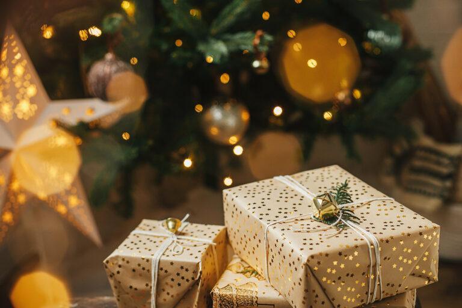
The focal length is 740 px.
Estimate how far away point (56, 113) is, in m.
1.133
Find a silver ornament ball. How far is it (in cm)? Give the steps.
Position in the image: (225, 121)
Opposite edges: (205, 134), (246, 107)
Size in the image = √((246 - 205)² + (134 - 107)²) = 49 px
True size ≈ 7.8 cm
Depth = focal length × true size / size in the image = 740 × 7.8 / 49 = 117.8 cm
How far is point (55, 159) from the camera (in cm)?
117.9
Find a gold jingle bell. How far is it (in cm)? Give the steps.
Position in the image: (325, 206)
Opposite edges: (319, 194), (331, 216)
Size in the image = √((331 - 319)² + (216 - 194)²) = 25 px
True size ≈ 2.9 cm
Depth = focal length × true size / size in the image = 740 × 2.9 / 25 = 85.8 cm
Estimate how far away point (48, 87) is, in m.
1.165
